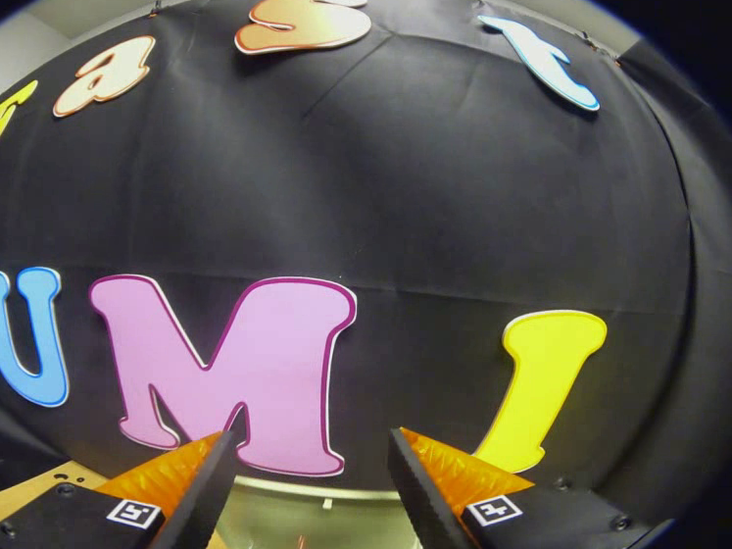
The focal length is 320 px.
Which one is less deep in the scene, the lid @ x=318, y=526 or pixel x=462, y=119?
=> the lid @ x=318, y=526
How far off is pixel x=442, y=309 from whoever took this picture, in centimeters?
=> 31.3cm
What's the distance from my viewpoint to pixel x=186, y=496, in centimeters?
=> 6.3cm
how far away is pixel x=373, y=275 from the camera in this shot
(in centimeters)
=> 31.1cm
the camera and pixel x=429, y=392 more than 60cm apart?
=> no
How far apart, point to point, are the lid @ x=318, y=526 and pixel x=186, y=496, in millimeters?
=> 147mm
